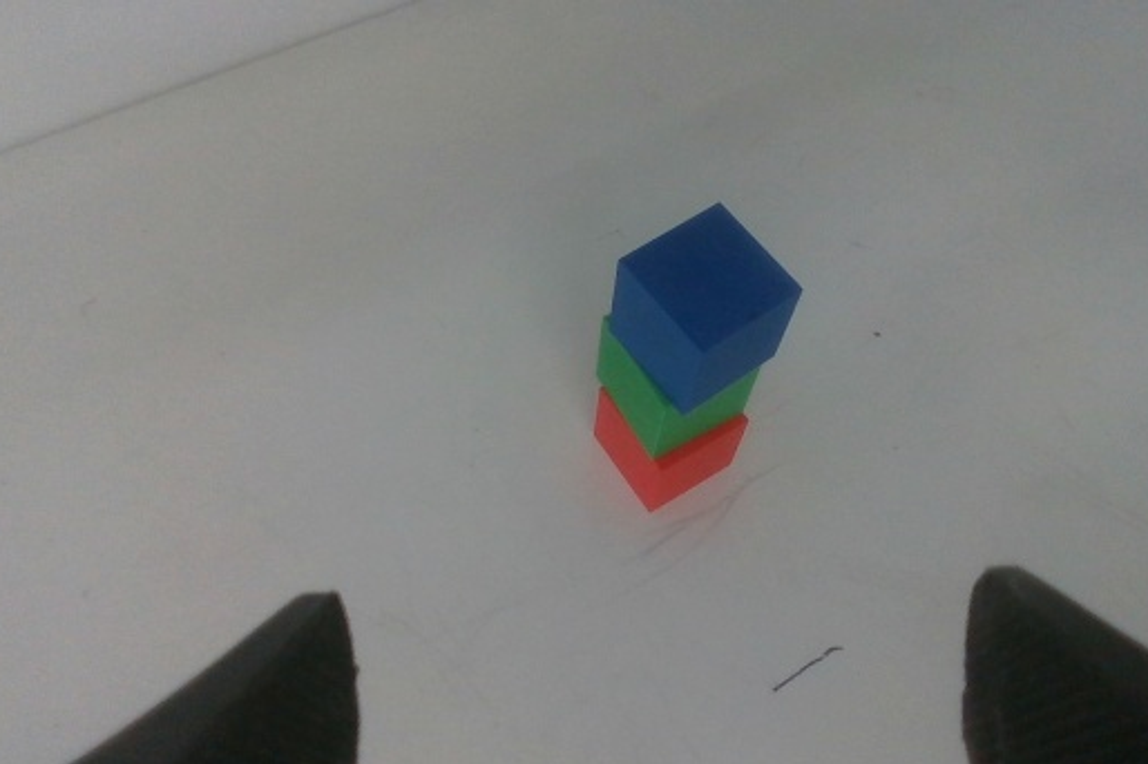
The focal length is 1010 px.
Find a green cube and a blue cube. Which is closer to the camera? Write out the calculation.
Green cube: at (664, 425), depth ≈ 41.6 cm
Blue cube: at (704, 300), depth ≈ 37.0 cm
Comparison: 37.0 < 41.6
Closer: blue cube
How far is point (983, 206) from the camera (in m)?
0.603
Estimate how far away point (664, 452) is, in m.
0.445
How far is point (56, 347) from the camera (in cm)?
51.6
